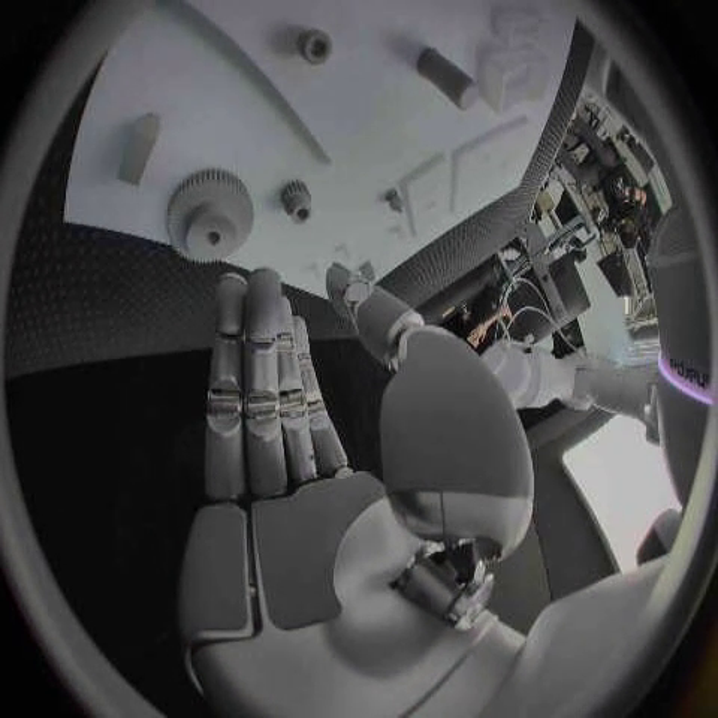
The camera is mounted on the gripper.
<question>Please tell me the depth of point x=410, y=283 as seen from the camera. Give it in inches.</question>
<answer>18.4</answer>
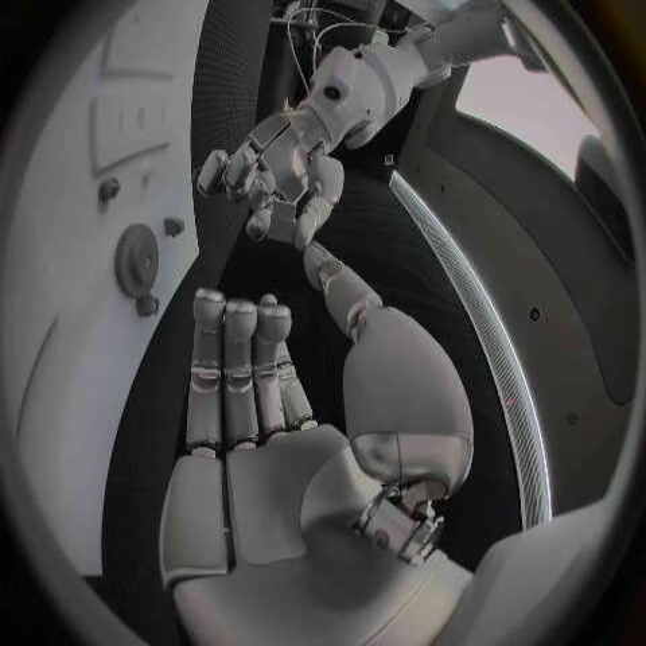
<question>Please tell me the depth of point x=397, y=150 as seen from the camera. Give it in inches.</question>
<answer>76.5</answer>
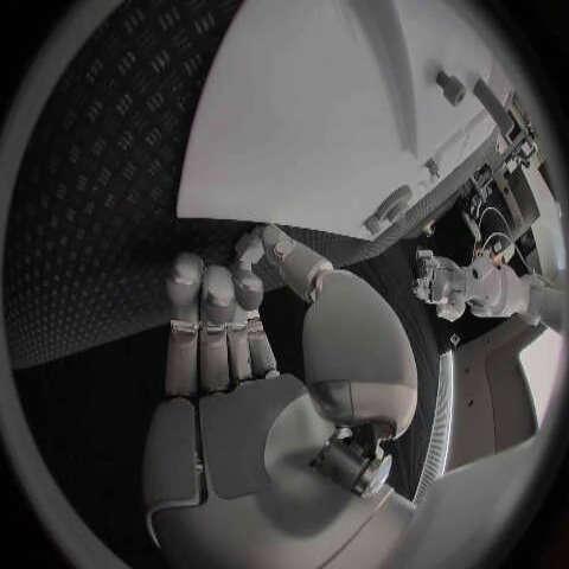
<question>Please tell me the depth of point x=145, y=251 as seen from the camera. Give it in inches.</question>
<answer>3.3</answer>
